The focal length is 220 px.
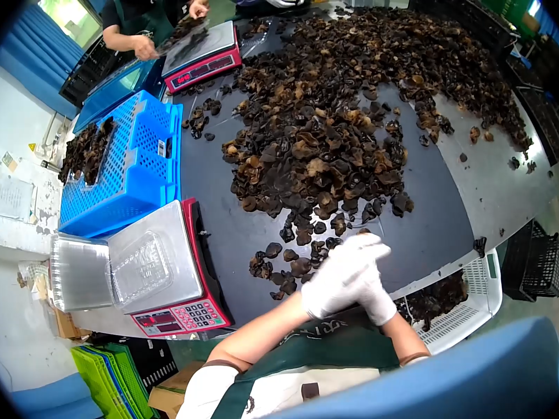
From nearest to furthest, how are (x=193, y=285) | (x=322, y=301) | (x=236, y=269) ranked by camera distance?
(x=322, y=301), (x=193, y=285), (x=236, y=269)

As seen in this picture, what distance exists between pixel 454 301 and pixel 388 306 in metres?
0.823

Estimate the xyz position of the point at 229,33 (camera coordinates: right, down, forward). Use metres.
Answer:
(-0.187, -0.643, 0.571)

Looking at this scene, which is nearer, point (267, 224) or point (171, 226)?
point (171, 226)

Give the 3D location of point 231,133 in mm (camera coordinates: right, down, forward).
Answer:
(-140, -220, 585)

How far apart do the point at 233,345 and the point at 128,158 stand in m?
0.487

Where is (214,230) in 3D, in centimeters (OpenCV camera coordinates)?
(-16.3, 5.2, 52.4)

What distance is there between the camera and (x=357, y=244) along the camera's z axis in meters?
0.294

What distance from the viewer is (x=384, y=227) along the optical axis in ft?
1.451

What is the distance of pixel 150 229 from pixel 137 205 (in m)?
0.115

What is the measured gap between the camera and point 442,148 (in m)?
0.453

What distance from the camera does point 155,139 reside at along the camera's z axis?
55.1cm

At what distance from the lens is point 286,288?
450mm

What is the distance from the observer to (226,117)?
598mm

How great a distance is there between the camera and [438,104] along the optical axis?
1.617ft

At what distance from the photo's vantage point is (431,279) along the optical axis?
40.0 centimetres

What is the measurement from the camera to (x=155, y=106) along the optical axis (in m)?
0.526

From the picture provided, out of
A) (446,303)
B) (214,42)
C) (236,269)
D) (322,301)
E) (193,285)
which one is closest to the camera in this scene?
(322,301)

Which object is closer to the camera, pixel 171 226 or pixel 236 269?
pixel 171 226

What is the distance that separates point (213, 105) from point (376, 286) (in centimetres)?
65.8

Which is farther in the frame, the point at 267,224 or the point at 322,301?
the point at 267,224

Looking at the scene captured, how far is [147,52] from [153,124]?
309 millimetres

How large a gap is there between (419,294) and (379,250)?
82.9 cm
